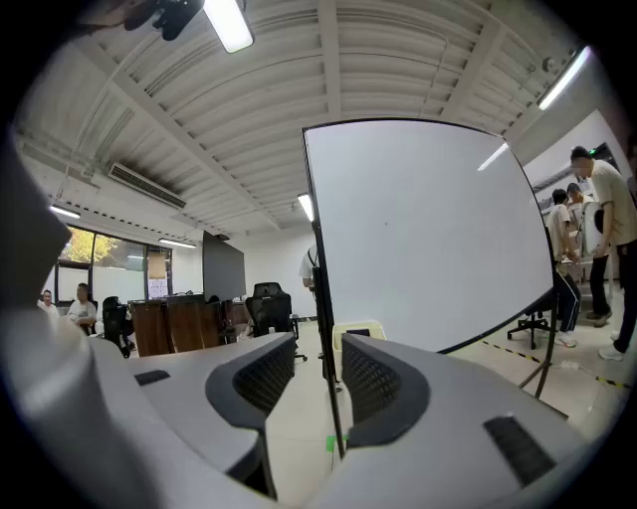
From the viewpoint of this photo, the surface at <262, 228> is 13.3 feet away.
Along the camera's viewing axis, the surface at <243, 167> is 6.6 feet out.
As for the surface at <270, 212> and the surface at <406, 215>, the farther away is the surface at <270, 212>.
As far as I can tell, the surface at <297, 238> is 12.8 feet from the camera.
Seen from the camera, the surface at <200, 312> lies at a depth of 4.5 feet.
The real-world distance between the surface at <406, 215> and the surface at <262, 228> is approximately 13.6 feet.
The surface at <251, 169> appears at a camera distance of 6.9 feet.
